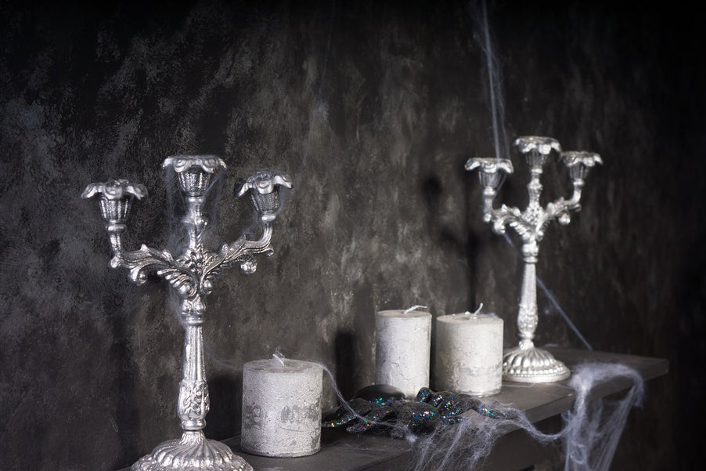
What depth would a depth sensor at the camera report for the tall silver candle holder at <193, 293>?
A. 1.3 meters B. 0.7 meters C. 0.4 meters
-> A
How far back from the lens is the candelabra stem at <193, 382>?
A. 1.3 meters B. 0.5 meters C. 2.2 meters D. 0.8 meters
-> A
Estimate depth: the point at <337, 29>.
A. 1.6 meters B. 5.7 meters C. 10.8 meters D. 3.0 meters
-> A
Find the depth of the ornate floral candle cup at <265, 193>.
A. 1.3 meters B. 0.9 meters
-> A
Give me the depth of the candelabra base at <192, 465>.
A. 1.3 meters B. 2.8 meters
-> A
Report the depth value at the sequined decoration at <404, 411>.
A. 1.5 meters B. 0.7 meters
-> A
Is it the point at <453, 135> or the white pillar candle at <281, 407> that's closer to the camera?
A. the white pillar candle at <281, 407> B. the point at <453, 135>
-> A
